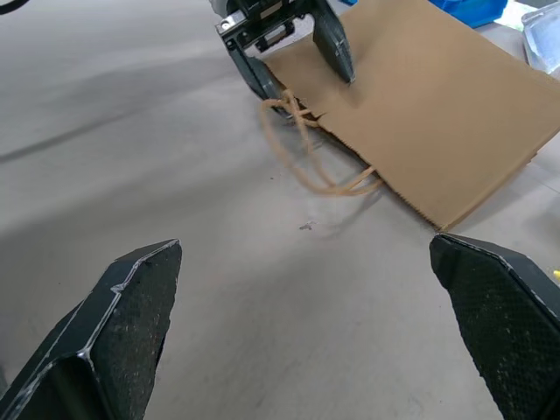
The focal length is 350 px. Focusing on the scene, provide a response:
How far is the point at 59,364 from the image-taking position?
5.5 centimetres

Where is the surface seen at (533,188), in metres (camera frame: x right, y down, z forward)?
(0.193, -0.016, 0.255)

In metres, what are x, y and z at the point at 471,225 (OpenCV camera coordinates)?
(0.130, 0.010, 0.227)

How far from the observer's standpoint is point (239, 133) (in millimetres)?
269

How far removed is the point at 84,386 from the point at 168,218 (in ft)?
0.529

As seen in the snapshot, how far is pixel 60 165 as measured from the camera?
236mm

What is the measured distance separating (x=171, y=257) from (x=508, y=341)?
0.081 metres

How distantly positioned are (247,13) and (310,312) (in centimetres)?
20.7

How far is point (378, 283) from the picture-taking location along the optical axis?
0.194 metres

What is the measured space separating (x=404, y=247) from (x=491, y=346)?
5.55 inches

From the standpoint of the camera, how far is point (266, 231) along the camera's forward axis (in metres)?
0.213

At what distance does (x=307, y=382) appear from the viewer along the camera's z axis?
157 mm

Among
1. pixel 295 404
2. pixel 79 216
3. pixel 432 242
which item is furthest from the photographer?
pixel 79 216

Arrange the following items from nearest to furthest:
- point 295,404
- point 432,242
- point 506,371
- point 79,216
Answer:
point 506,371 < point 432,242 < point 295,404 < point 79,216

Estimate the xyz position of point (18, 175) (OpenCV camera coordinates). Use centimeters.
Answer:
(-17.1, -2.3, 22.7)

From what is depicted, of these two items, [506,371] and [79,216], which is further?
[79,216]

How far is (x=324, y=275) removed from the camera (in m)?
0.196

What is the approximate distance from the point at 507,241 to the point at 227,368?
0.190m

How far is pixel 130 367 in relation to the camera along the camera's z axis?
6.7cm

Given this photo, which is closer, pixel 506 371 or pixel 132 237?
pixel 506 371

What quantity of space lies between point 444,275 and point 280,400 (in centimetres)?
9.7

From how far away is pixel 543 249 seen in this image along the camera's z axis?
0.715 ft

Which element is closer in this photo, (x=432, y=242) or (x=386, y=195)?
(x=432, y=242)
